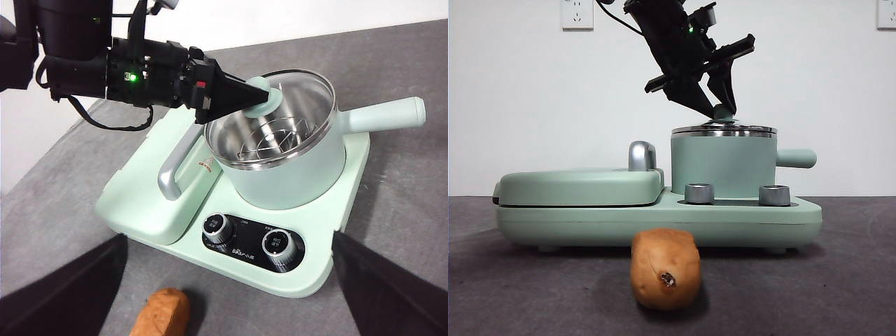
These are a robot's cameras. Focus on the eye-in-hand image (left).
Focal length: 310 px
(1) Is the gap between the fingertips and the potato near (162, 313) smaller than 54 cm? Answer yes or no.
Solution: yes
